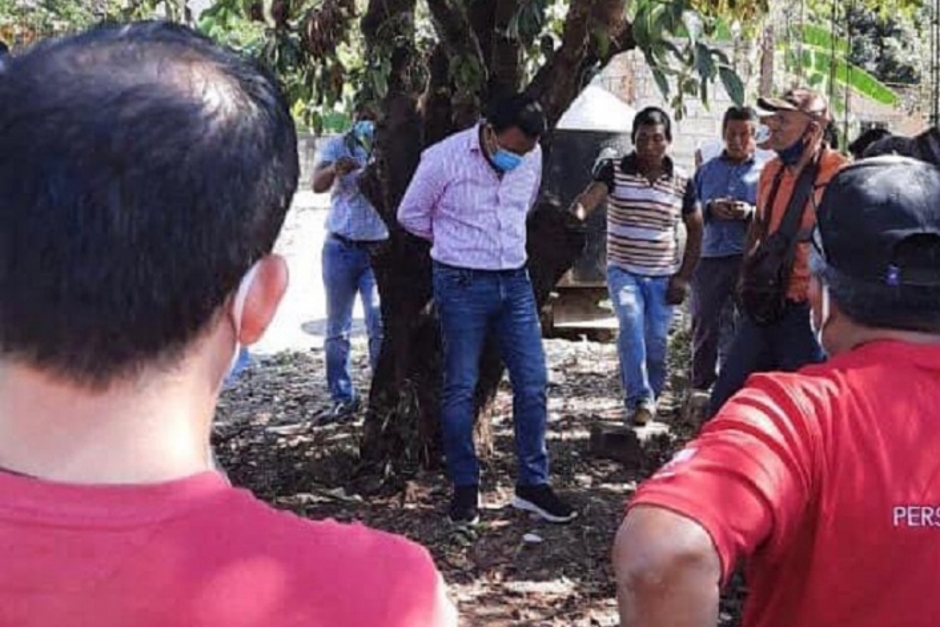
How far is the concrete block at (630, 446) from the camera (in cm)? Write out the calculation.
Edges: (588, 442), (672, 445)
Real span ≈ 40.9 cm
Apparent span = √((672 − 588)² + (445 − 442)²) = 84 px
Focal length ≈ 1350 px
Distance = focal length × real span / apparent span = 1350 × 40.9 / 84 = 657.3 cm
